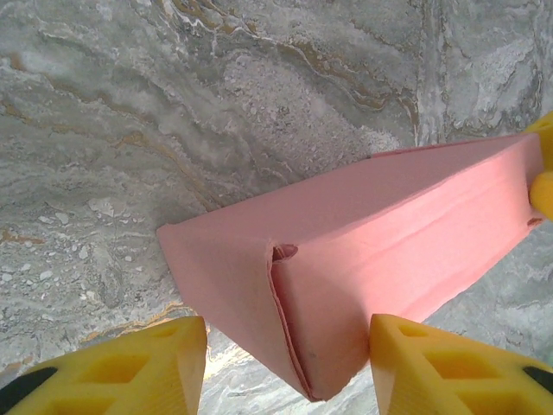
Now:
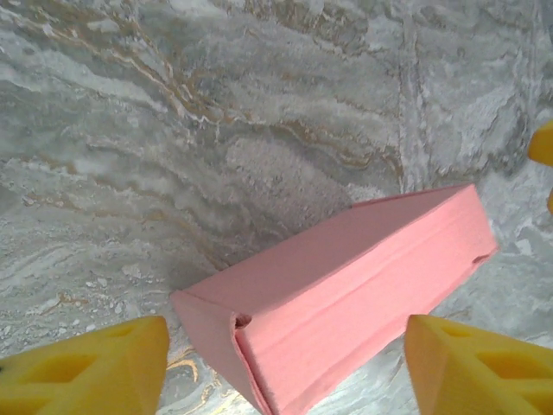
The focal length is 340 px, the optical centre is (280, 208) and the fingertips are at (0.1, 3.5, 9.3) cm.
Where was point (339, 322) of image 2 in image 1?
[393, 271]
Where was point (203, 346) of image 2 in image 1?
[201, 294]
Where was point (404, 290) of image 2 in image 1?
[462, 242]
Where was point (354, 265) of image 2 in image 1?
[419, 201]
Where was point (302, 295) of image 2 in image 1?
[360, 228]
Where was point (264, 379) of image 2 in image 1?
[304, 330]
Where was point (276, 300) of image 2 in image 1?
[327, 231]
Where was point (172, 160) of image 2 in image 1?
[156, 70]
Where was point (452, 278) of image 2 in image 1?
[508, 238]
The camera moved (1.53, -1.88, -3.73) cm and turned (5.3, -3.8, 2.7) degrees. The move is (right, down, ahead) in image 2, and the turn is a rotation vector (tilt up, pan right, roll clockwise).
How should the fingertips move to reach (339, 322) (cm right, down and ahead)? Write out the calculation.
Match in image 1: (393, 271)
Lens distortion: small
Without the rotation = (393, 271) rotated by (-5.3, 3.8, -2.7) degrees = (425, 300)
Shift in x = 425 − 339 = 86 px
Pixels from centre = 425 − 280 = 145 px
Depth = (focal length × move right − pixels from centre × move ahead) / shift = (340 × 1.53 − 145 × (-3.73)) / 86 = (520.2 − (-540.85)) / 86 = 1061.05 / 86 = 12.3 cm
Right of the camera = (x − centre x) × depth / focal length = (339 − 280) × 12.3 / 340 = 2.1 cm
Down from the camera = (y − centre y) × depth / focal length = (322 − 208) × 12.3 / 340 = 4.1 cm
Offset = (right, down, depth) − fingertips = (2.1, 4.1, 12.3) − (0.1, 3.5, 9.3) = (2.0, 0.6, 3.0) cm
Would the fingertips close on that exact spot? no
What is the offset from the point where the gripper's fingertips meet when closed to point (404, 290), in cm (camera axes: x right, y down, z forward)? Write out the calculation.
Match in image 1: (462, 242)
Lens distortion: small
Without the rotation = (462, 242) rotated by (-5.3, 3.8, -2.7) degrees = (497, 266)
Shift in x = 497 − 404 = 93 px
Pixels from centre = 497 − 280 = 217 px
Depth = (focal length × move right − pixels from centre × move ahead) / shift = (340 × 1.53 − 217 × (-3.73)) / 93 = (520.2 − (-809.41)) / 93 = 1329.61 / 93 = 14.3 cm
Right of the camera = (x − centre x) × depth / focal length = (404 − 280) × 14.3 / 340 = 5.2 cm
Down from the camera = (y − centre y) × depth / focal length = (290 − 208) × 14.3 / 340 = 3.4 cm
Offset = (right, down, depth) − fingertips = (5.2, 3.4, 14.3) − (0.1, 3.5, 9.3) = (5.1, -0.1, 5.0) cm
Would the fingertips close on that exact spot? no
